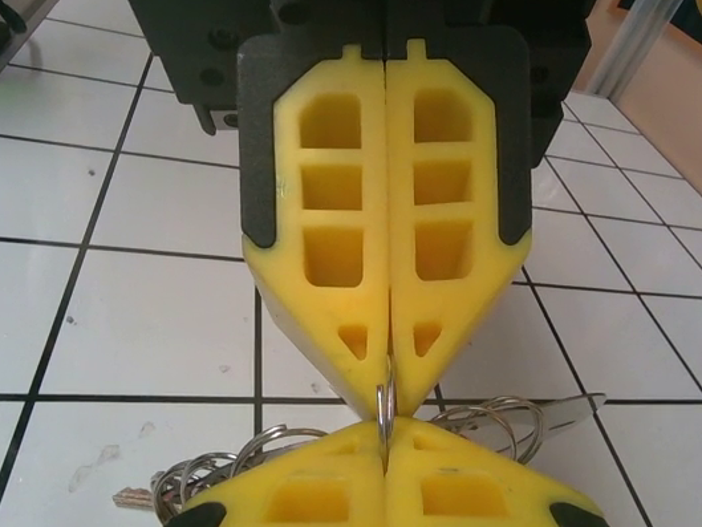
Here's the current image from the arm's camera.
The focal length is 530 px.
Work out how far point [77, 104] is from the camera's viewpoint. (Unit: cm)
It's roughly 40.8 cm from the lens.
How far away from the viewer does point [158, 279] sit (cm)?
Its depth is about 30.5 cm.
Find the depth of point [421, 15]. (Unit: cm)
About 9.3 cm.
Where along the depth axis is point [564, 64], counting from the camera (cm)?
12.4 cm, roughly.
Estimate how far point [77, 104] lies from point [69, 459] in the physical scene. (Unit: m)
roughly 0.290 m
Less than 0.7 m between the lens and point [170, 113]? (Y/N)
Y
